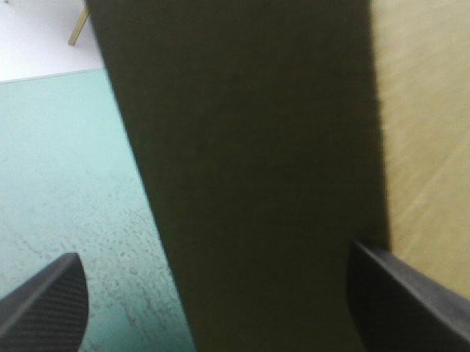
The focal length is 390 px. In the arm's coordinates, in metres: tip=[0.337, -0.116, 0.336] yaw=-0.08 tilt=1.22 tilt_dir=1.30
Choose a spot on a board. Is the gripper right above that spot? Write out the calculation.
Board: pixel (254, 159)
Spot straight below the gripper: below the picture
Gap right in the picture ≈ 0.002 m
Gap up in the picture ≈ 0.027 m
Picture right, in the arm's axes = (cos(yaw), sin(yaw)) = (cos(-0.08), sin(-0.08)) = (0.997, -0.080)
Picture up, in the arm's axes = (-sin(yaw), cos(yaw)) = (0.080, 0.997)
Move = gap right × picture right + gap up × picture up = 0.002 × (0.997, -0.080) + 0.027 × (0.080, 0.997) = (0.004, 0.027) m
Goal = tip + move = (0.337, -0.116) + (0.004, 0.027) = (0.341, -0.089) m
Distance to move = √(0.004² + 0.027²) = 0.027 m
Lined up (within 0.02 m)? 0.027 ≥ 0.02, so no
